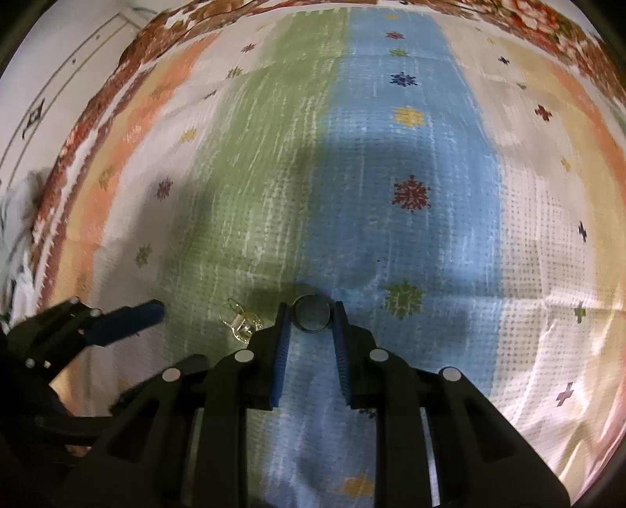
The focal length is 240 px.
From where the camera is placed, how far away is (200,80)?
0.220 meters

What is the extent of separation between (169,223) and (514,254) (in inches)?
9.32

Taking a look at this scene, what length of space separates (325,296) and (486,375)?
102 millimetres

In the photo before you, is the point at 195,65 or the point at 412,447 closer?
the point at 412,447

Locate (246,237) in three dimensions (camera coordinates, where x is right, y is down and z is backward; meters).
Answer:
(-0.041, -0.010, -0.143)

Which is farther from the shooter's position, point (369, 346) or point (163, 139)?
point (163, 139)

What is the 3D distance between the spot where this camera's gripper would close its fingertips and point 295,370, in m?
0.031

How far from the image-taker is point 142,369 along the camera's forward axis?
0.136 m

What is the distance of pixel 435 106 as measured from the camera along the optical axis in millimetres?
138

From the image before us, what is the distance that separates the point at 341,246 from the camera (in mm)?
128

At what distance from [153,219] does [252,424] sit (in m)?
0.171

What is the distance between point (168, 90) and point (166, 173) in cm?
18.5

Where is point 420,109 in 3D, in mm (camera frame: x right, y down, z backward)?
(78, -105, -140)

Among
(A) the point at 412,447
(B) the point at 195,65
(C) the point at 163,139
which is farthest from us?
(B) the point at 195,65

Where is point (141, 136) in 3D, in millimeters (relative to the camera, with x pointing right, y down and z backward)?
(-209, -142, -212)

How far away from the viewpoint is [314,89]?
16.6cm

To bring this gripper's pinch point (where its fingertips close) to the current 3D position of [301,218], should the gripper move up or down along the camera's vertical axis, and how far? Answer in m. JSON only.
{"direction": "up", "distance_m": 0.057}

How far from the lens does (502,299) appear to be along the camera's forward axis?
99 millimetres

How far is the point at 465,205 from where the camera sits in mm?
116

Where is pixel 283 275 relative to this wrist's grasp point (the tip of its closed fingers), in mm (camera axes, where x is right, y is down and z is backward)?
(-17, -24, -2)

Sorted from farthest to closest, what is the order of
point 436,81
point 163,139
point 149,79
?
1. point 149,79
2. point 163,139
3. point 436,81

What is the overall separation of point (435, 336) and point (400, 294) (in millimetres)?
29

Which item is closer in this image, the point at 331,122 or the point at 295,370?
the point at 295,370

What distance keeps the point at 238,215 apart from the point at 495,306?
0.534ft

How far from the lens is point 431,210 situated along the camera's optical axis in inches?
4.76

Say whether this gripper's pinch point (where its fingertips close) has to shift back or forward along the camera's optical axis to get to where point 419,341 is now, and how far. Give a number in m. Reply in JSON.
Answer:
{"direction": "back", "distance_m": 0.023}

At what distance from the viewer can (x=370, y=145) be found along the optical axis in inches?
5.50
